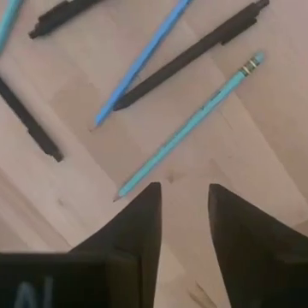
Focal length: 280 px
(1) How much distance separates the camera from the teal pencil seen at 187,124? Tell me briefly.
Solution: 9.4 inches or so.
(2) Figure out the depth difference between the spot at pixel 60,248 and the closer spot at pixel 69,68
Tell me briefly.
Solution: Roughly 3.0 inches.
(3) Can you measure the teal pencil seen at 187,124 to the spot at pixel 282,140? Tell me briefly.
Solution: Around 3.2 inches, point to point.
(4) What's the distance from my viewpoint to the spot at pixel 192,157? Tell me briefly.
Solution: 9.9 inches or so.
(5) Need depth of the spot at pixel 86,131 from the camera. Tell me briefly.
Solution: The camera is 10.3 inches from the spot at pixel 86,131.
(6) Estimate how far from the lens the spot at pixel 274,190 is. Tell me briefly.
Solution: It's roughly 9.8 inches from the lens.
(7) please estimate depth for the spot at pixel 54,119
Tell me briefly.
Solution: 10.4 inches or so.
